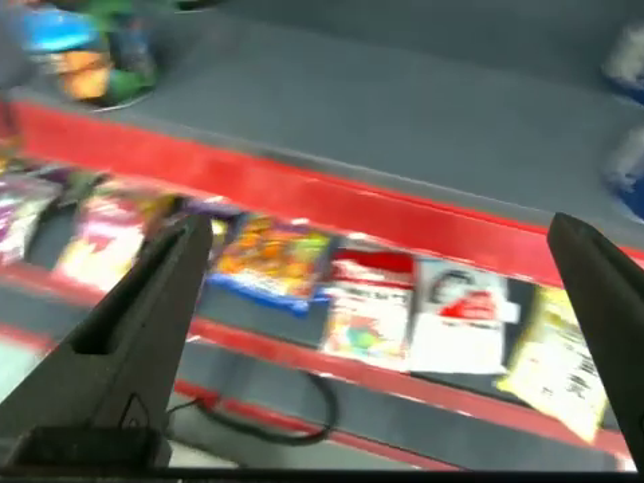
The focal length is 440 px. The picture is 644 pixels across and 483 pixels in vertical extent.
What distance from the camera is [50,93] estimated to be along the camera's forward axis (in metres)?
0.33

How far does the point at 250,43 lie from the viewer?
0.37 m

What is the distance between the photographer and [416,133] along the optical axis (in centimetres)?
30.8

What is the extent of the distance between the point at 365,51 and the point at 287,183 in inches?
5.77

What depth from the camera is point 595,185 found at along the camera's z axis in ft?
0.92

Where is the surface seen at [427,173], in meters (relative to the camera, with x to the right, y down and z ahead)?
(0.069, -0.044, 0.286)

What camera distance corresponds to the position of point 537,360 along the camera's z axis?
0.62 metres

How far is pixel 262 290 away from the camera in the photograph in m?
0.68

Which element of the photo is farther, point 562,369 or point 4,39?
point 562,369

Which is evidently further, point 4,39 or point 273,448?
point 273,448

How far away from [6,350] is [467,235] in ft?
4.30

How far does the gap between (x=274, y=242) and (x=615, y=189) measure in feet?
1.67

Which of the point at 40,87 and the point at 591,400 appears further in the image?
the point at 591,400

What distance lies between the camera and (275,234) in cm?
71.7

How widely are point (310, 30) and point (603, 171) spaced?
0.839ft

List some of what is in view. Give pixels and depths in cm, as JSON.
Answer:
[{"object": "red lip", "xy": [319, 188], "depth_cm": 29.3}]

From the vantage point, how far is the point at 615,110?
324mm

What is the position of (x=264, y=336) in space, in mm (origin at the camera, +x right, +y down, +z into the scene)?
(-85, 143, 669)
